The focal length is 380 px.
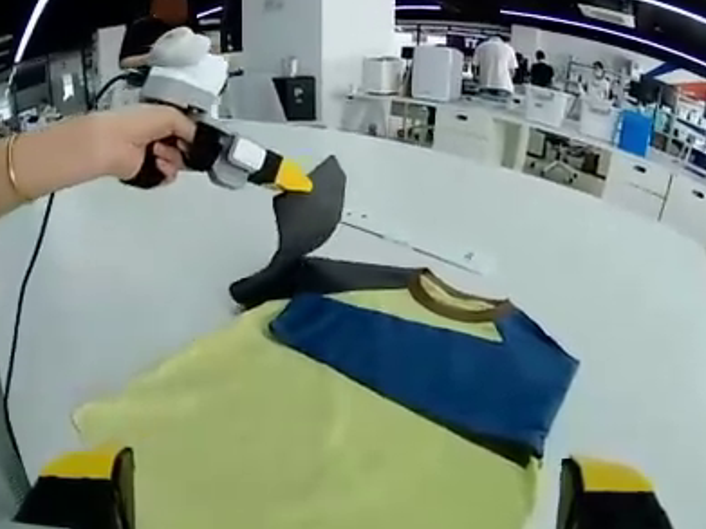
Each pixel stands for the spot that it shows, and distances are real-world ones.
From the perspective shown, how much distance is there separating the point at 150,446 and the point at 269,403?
11.5cm

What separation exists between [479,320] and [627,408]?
20.2 cm

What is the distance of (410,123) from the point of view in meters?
3.407

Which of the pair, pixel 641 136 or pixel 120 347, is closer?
pixel 120 347

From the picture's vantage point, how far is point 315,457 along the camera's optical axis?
0.269 m

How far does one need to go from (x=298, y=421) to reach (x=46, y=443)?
0.249 meters

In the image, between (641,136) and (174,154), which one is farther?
(641,136)

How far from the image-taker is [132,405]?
29.5 centimetres

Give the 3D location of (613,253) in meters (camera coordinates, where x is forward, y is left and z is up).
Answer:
(0.593, -0.488, 0.025)

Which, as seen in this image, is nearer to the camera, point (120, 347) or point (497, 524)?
point (497, 524)

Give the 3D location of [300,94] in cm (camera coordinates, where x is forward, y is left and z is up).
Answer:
(262.0, 38.3, 127.3)

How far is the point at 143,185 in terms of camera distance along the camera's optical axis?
27.6 cm

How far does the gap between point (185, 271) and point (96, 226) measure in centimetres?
32.1

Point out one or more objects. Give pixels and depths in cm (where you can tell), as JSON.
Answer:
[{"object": "round white table", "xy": [616, 304], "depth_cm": 45.6}, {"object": "dark sleeve", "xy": [297, 246]}]

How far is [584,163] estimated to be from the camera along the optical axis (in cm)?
381.9

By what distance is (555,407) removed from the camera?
30.0cm

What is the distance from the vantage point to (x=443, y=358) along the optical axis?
36.2 centimetres

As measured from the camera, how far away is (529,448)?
0.259 meters
